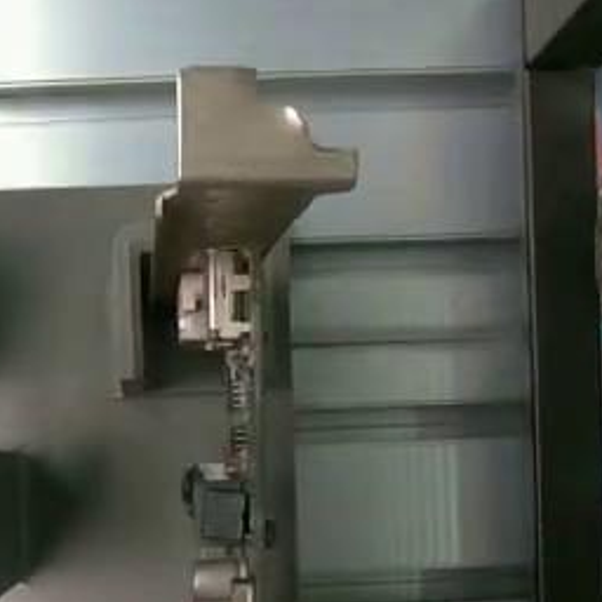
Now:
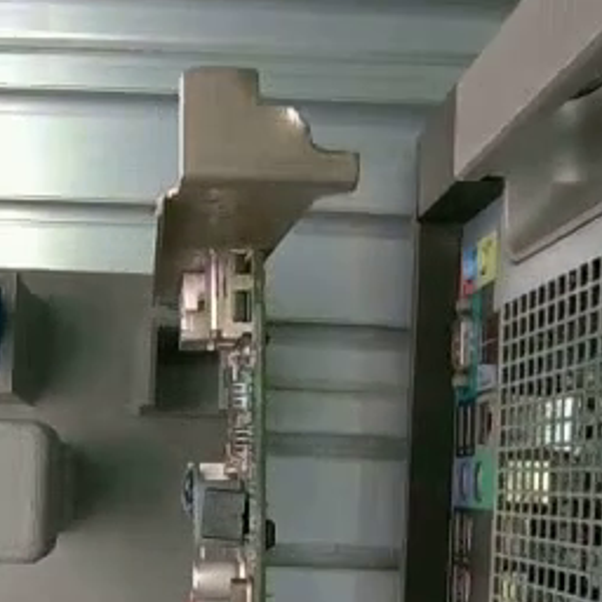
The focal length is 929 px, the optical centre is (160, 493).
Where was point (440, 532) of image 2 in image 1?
[590, 540]
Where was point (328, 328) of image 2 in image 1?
[393, 247]
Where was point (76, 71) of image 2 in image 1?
out of view
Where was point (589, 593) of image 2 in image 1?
out of view
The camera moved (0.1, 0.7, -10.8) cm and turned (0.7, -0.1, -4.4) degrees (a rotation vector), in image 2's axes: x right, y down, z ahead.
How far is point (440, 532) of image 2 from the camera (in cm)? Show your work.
Match in image 1: (590, 540)
Lens distortion: small
With the camera's turn undone = (590, 540) rotated by (-0.7, 0.1, 4.4) degrees = (587, 584)
Disparity in x = 587 - 440 = 147 px
Pixels from centre = 587 - 160 = 427 px
Depth = (focal length · move right - pixels from centre · move ahead) / disparity = (929 · 0.1 - 427 · (-10.8)) / 147 = (92.9 - (-4611.6)) / 147 = 4704.5 / 147 = 32.0 cm
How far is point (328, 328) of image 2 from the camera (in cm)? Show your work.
Match in image 1: (393, 247)
Lens distortion: small
With the camera's turn undone = (393, 247) rotated by (-0.7, 0.1, 4.4) degrees = (412, 278)
Disparity in x = 412 - 328 = 84 px
Pixels from centre = 412 - 160 = 252 px
Depth = (focal length · move right - pixels from centre · move ahead) / disparity = (929 · 0.1 - 252 · (-10.8)) / 84 = (92.9 - (-2721.6)) / 84 = 2814.5 / 84 = 33.5 cm
